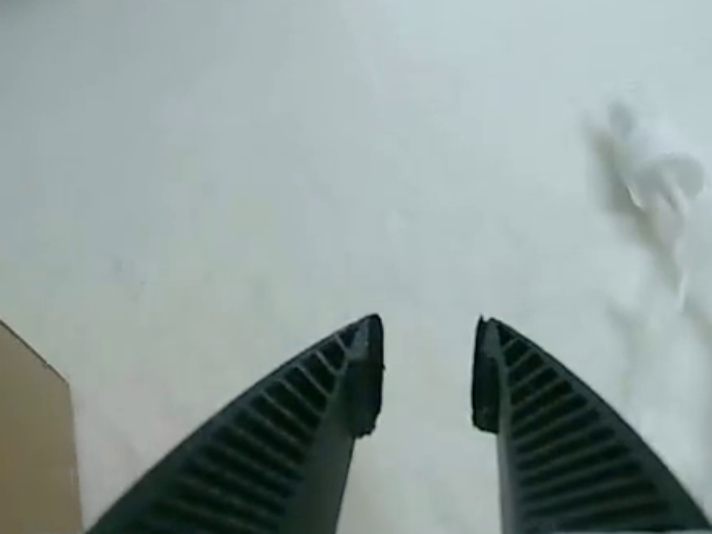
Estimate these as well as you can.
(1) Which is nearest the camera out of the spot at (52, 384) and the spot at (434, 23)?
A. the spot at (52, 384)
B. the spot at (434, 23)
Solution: A.
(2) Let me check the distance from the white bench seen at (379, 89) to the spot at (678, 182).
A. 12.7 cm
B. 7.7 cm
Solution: A.
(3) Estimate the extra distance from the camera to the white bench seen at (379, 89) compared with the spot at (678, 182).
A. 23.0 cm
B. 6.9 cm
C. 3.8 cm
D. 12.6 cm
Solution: B.
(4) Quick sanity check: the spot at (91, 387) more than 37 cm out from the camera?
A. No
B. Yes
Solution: A.
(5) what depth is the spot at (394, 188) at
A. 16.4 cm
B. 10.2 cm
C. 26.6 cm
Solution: C.
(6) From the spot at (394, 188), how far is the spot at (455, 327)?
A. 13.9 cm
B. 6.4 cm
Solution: B.
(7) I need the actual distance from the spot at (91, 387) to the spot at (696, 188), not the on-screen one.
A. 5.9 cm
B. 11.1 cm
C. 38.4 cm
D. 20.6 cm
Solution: D.
